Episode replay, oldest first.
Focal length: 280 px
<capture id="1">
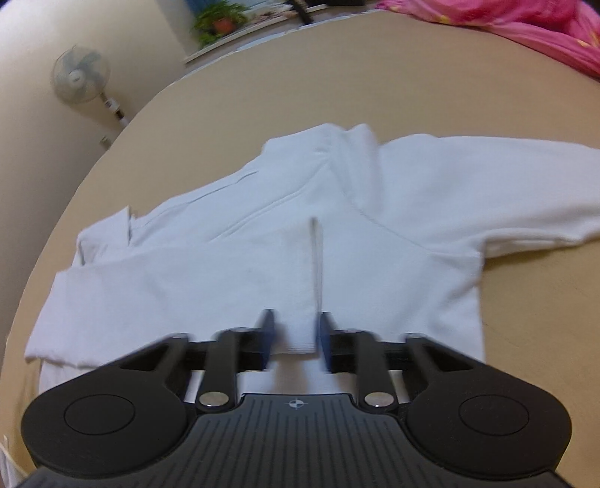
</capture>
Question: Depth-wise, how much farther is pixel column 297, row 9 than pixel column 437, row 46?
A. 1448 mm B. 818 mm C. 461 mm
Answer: B

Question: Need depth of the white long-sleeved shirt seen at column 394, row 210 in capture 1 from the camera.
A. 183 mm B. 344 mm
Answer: A

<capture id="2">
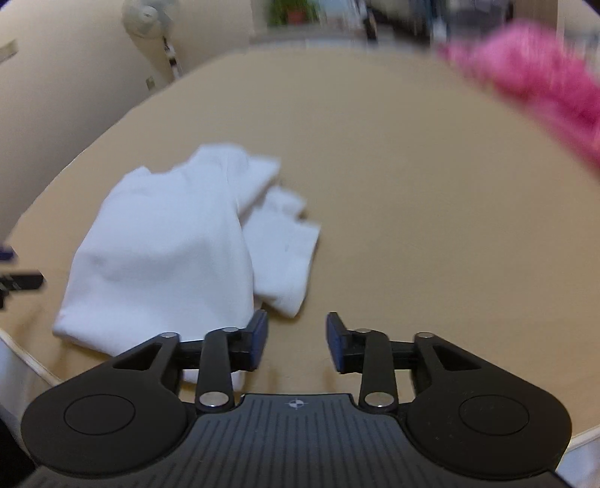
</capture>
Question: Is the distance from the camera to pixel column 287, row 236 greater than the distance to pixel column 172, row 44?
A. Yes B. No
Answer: B

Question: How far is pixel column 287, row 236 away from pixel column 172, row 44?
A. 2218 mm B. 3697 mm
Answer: A

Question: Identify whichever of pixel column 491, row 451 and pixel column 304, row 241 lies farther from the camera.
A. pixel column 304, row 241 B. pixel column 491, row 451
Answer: A

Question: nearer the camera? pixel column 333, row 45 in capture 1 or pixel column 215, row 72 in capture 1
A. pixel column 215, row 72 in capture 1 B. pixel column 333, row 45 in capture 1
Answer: B

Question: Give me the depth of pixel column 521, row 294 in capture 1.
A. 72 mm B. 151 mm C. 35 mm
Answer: B

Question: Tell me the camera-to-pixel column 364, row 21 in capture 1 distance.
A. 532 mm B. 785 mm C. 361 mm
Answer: B

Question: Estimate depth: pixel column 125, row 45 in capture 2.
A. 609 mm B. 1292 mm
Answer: B

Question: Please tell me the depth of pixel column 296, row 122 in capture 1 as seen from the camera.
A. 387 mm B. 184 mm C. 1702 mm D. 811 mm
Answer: A

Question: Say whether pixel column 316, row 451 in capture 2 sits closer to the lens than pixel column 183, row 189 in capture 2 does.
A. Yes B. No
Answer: A

